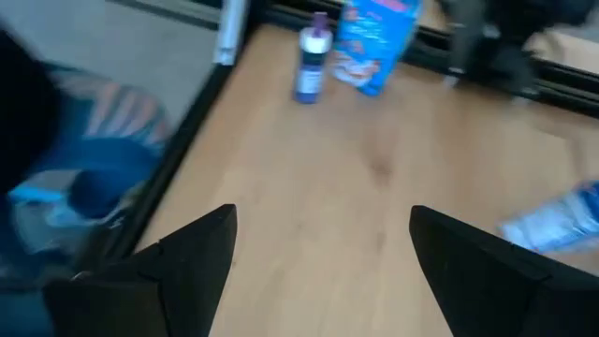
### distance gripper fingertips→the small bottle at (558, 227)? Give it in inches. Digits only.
11.1

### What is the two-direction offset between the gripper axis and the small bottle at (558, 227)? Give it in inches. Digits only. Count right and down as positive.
[8.9, 3.6]

